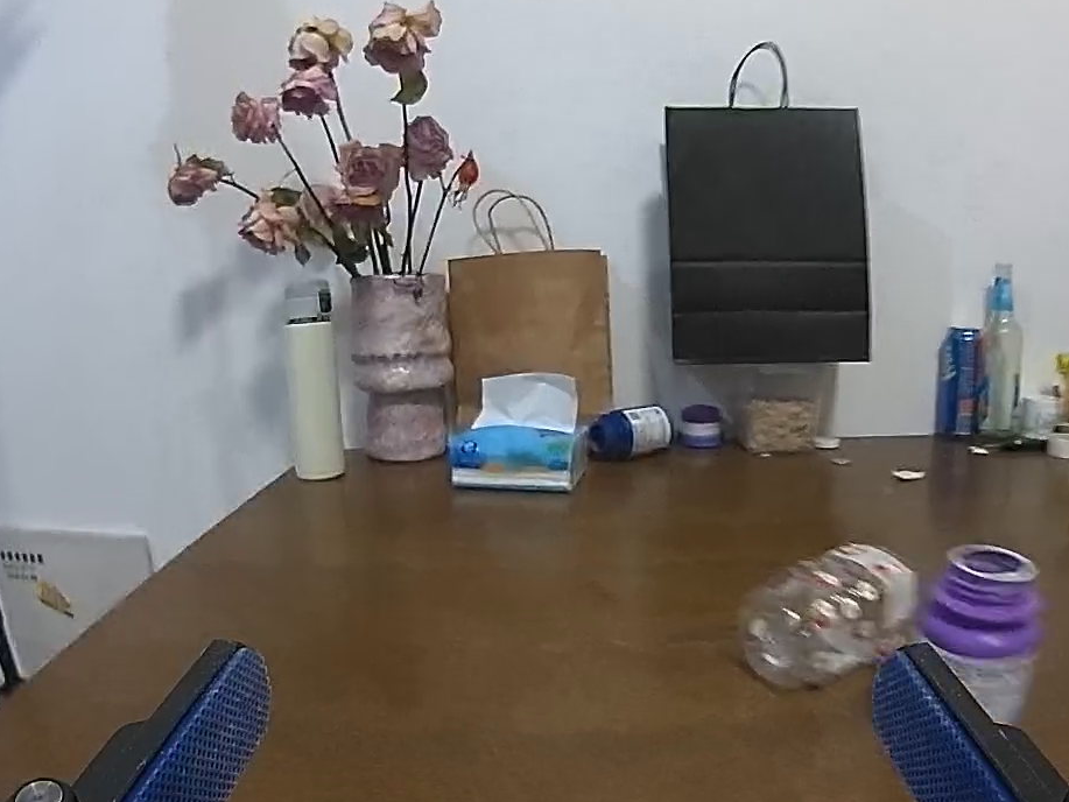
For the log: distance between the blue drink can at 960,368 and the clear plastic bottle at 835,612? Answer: approx. 30 inches
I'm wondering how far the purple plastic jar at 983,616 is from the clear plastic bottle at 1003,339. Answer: approx. 34 inches
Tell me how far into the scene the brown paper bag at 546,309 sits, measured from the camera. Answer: approx. 37 inches
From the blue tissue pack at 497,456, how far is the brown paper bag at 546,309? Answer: approx. 10 inches
